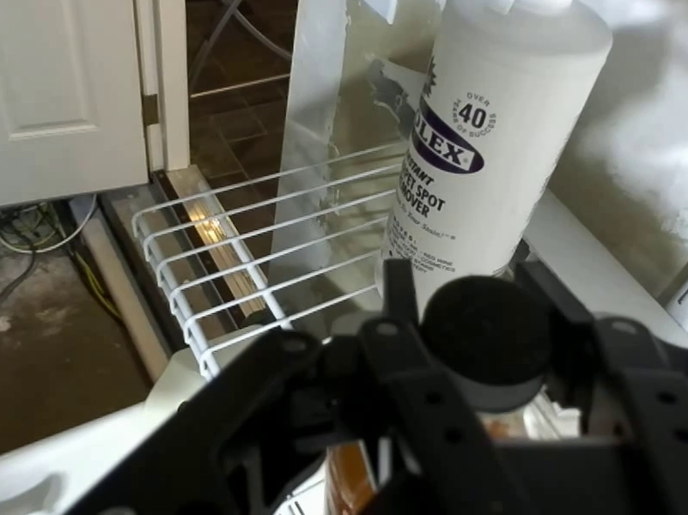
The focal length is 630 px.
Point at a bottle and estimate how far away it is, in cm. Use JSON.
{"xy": [520, 48], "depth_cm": 27.0}
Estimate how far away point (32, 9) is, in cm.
136.9
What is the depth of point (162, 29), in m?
1.575
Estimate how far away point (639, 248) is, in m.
0.462
